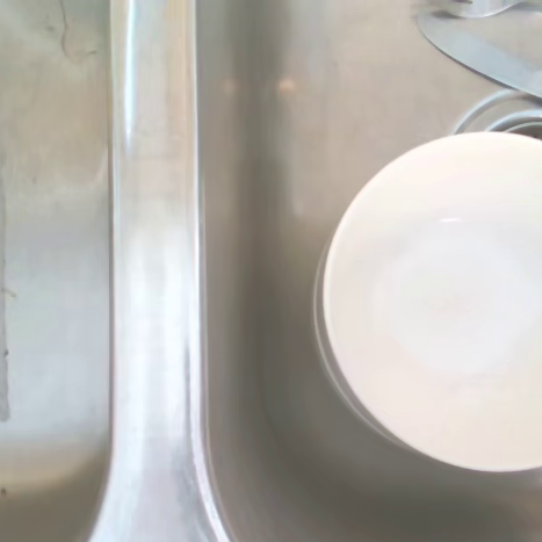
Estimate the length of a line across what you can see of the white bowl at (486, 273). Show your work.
True size ~ 15.2 cm
Edges: (486, 134), (486, 470)
Size in the image = 470 - 134 = 336 px
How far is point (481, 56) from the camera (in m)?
0.425
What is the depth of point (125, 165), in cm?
22.1
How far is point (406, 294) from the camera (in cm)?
34.5
